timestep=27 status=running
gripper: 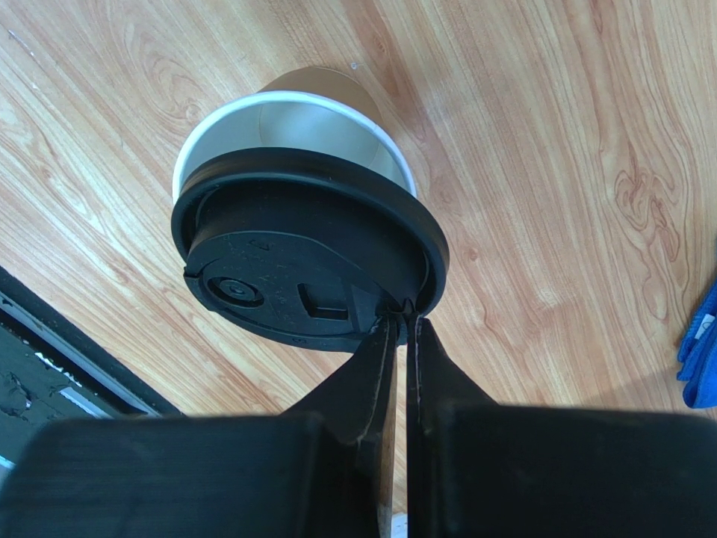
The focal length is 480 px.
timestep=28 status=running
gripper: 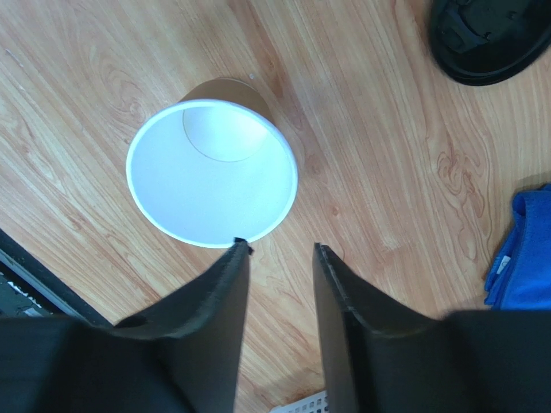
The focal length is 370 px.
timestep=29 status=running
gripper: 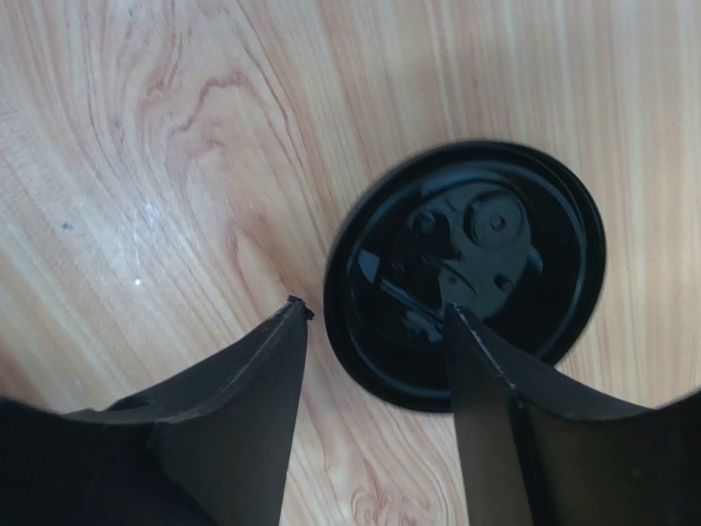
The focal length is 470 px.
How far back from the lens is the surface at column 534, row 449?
61 millimetres
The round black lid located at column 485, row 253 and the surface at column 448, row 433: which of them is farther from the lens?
the surface at column 448, row 433
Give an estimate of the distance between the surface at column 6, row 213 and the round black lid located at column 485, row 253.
145 millimetres
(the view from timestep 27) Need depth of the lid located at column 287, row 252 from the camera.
136 millimetres
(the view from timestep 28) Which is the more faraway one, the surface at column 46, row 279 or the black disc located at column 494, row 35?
the surface at column 46, row 279
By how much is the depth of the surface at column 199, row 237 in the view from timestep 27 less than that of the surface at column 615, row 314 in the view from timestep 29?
39 millimetres
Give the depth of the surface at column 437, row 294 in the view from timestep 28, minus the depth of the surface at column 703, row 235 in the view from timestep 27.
99 millimetres
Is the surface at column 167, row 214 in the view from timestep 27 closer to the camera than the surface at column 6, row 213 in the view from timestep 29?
no
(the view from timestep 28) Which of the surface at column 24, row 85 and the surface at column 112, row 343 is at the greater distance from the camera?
the surface at column 24, row 85
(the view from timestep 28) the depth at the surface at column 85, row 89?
256 millimetres
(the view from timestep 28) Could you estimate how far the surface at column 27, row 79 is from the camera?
251 millimetres
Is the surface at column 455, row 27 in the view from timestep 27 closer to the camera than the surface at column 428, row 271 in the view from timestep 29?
no
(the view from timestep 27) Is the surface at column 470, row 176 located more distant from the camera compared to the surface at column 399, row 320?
yes
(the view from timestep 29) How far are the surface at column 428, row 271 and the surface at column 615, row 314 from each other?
83 millimetres
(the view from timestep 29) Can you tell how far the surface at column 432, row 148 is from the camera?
144 millimetres
